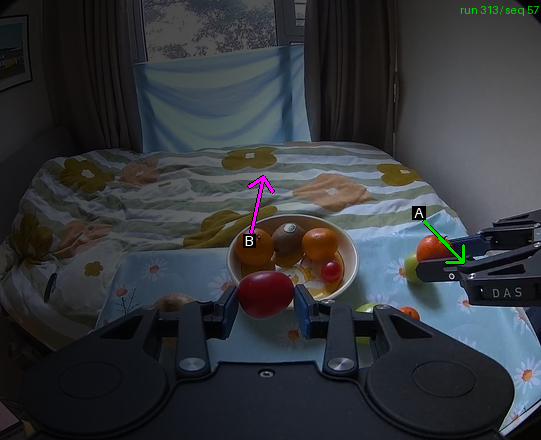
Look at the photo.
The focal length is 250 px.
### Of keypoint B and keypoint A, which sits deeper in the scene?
Looks like keypoint B.

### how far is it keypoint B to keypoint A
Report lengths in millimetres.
Roughly 948 mm in a straight line.

